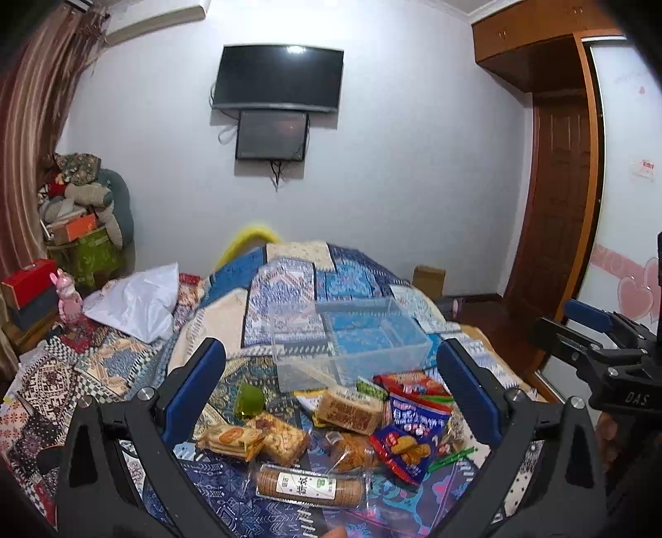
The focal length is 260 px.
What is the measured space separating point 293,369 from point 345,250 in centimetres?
57.6

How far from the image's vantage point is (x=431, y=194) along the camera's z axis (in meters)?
1.60

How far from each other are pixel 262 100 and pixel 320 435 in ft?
4.84

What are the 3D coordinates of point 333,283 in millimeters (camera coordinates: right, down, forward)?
(4, 45, 701)

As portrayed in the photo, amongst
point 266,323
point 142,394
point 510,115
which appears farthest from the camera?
point 510,115

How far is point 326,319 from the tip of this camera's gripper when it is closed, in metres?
0.42

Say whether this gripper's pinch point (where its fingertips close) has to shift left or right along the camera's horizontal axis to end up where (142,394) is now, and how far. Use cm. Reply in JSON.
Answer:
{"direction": "left", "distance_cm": 6.2}

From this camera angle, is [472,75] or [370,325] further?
[472,75]

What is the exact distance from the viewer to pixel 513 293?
1.86 metres

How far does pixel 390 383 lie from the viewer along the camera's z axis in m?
0.35

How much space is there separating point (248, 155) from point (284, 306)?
3.426ft

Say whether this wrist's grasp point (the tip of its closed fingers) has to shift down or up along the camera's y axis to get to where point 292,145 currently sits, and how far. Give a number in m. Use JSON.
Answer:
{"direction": "up", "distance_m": 0.702}

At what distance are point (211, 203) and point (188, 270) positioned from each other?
47.1 cm

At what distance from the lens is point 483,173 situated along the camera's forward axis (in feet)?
5.27

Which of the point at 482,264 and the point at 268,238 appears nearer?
the point at 268,238

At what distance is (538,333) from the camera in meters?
0.11

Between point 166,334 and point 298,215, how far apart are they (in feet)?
3.38

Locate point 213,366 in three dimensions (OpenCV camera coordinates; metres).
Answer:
(-0.049, 0.041, 0.092)

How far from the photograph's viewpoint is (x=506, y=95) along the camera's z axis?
4.570 feet

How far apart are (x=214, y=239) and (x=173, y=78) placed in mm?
1129

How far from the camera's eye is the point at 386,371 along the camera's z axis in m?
0.39

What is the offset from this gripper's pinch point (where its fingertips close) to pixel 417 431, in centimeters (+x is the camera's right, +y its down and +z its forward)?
(8.9, 13.5, 8.2)

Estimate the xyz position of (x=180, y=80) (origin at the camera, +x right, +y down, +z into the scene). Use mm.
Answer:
(-937, -1153, 1037)

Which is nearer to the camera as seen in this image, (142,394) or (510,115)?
(142,394)

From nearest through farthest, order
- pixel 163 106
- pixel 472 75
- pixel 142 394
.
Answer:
pixel 142 394 → pixel 163 106 → pixel 472 75

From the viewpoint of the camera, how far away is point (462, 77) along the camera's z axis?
1305 millimetres

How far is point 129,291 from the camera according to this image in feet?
2.45
